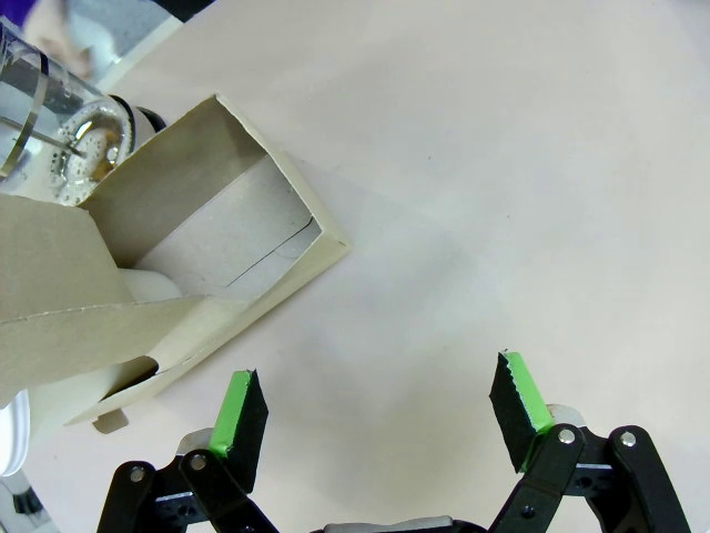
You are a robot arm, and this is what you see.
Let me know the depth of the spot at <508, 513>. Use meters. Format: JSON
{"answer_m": 0.065}
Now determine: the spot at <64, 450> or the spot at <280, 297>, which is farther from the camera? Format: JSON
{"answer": "spot at <64, 450>"}
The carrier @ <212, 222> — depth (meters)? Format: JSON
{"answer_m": 0.256}
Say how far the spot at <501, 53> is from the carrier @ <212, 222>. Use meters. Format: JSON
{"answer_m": 0.229}
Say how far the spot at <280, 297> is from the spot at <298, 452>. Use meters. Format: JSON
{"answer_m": 0.103}
